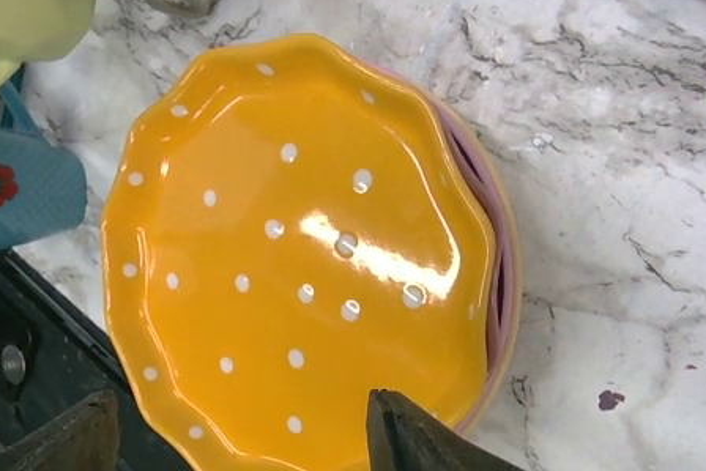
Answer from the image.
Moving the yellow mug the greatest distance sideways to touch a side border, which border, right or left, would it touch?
right
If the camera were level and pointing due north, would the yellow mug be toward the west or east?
west
